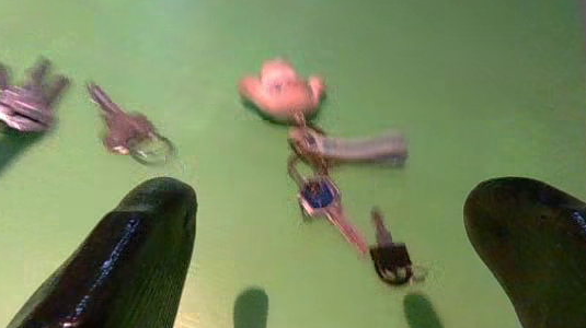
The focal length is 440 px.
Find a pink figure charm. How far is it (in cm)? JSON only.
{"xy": [286, 96], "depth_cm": 26.1}
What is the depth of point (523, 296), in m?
0.09
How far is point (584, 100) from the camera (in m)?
0.35
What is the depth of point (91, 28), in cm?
28.6
